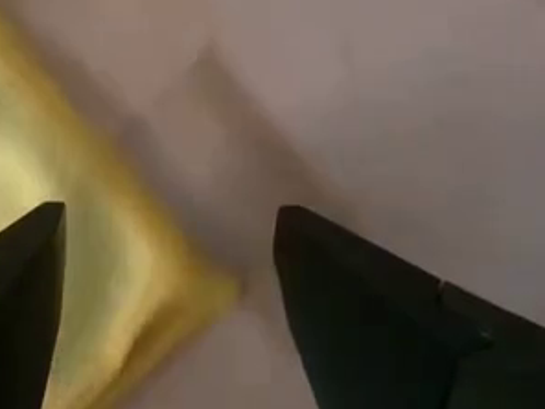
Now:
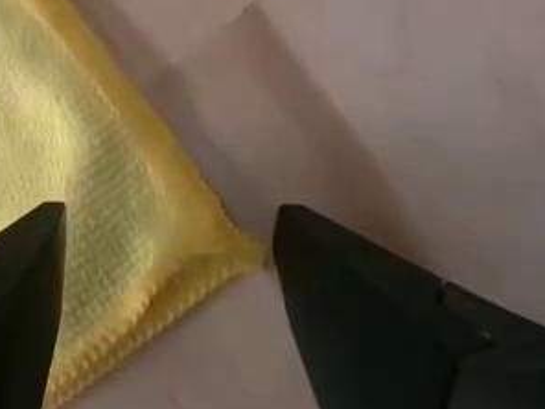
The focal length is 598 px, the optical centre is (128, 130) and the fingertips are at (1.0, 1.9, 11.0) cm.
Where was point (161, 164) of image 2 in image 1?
[130, 213]
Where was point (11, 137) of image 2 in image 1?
out of view
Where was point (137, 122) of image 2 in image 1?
[104, 173]
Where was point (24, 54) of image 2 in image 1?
out of view
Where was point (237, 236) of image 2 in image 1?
[208, 276]
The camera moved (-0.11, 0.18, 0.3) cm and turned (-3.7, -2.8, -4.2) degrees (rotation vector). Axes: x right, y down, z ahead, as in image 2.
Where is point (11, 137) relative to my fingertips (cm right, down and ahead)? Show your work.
Match in image 1: out of view, so can't triangulate
Depth ≈ 13.3 cm
Right of the camera = (x − centre x) × depth ÷ focal length = (11 − 128) × 13.3 ÷ 598 = -2.6 cm
Down from the camera = (y − centre y) × depth ÷ focal length = (137 − 130) × 13.3 ÷ 598 = 0.2 cm
Offset = (right, down, depth) − fingertips = (-2.6, 0.2, 13.3) − (1.0, 1.9, 11.0) = (-3.6, -1.7, 2.3) cm
Is that point where the fingertips would close? no
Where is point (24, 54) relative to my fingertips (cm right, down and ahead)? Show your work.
Match in image 1: out of view, so can't triangulate
Depth ≈ 13.5 cm
Right of the camera = (x − centre x) × depth ÷ focal length = (24 − 128) × 13.5 ÷ 598 = -2.3 cm
Down from the camera = (y − centre y) × depth ÷ focal length = (54 − 130) × 13.5 ÷ 598 = -1.7 cm
Offset = (right, down, depth) − fingertips = (-2.3, -1.7, 13.5) − (1.0, 1.9, 11.0) = (-3.3, -3.6, 2.5) cm
Is that point where the fingertips would close? no
